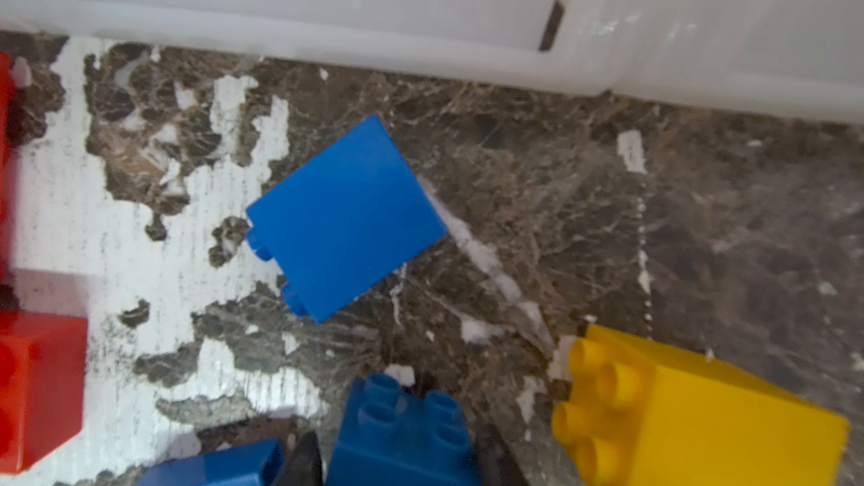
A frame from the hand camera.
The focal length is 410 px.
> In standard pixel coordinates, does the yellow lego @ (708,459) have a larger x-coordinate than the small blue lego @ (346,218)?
Yes
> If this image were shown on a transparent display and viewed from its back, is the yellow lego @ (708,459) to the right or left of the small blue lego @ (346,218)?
Left
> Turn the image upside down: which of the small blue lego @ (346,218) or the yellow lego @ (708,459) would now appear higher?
The yellow lego
